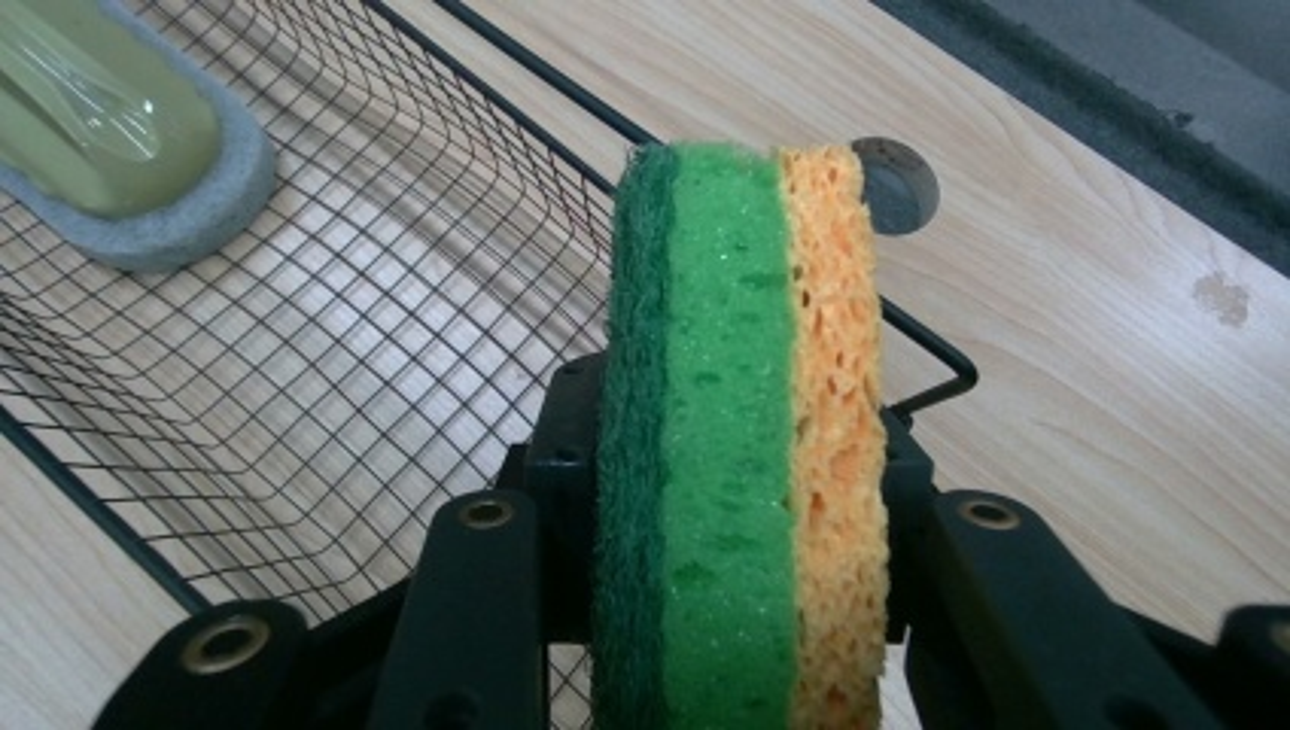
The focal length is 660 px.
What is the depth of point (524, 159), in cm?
27.3
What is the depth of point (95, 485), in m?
0.222
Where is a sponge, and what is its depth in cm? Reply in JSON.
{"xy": [144, 177], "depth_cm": 22.2}
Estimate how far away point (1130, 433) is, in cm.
26.2
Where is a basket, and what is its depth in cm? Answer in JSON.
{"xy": [266, 399], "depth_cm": 23.4}
